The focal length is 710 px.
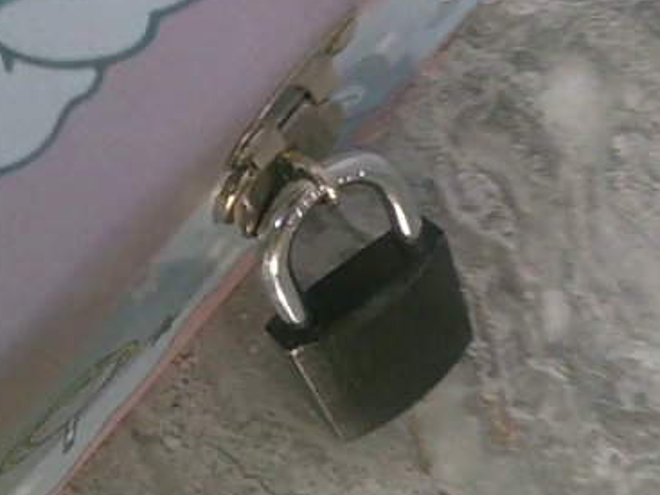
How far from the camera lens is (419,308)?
114mm

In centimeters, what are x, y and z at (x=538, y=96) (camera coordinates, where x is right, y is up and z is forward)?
(4.5, 3.3, 15.1)

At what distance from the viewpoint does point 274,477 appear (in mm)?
128

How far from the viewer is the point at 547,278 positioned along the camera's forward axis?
141 mm

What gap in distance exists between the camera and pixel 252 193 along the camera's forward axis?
0.292 feet

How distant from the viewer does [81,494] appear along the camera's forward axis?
125mm

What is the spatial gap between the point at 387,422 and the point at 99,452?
5.0cm

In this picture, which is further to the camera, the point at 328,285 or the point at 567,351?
the point at 567,351

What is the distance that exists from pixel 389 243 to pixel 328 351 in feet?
0.067

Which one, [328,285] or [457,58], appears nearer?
[328,285]

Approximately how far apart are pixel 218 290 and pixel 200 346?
12 millimetres

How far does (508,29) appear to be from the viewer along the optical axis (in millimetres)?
154

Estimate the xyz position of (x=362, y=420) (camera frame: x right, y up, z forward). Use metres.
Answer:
(0.006, -0.029, 0.120)

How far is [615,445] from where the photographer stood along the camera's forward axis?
0.133m

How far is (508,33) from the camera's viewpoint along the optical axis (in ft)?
0.505

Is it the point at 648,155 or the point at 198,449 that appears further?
the point at 648,155

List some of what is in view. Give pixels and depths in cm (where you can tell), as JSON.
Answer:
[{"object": "padlock", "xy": [367, 314], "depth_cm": 10.9}, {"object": "pastel rabbit box", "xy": [62, 116]}]

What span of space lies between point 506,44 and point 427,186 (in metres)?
0.039
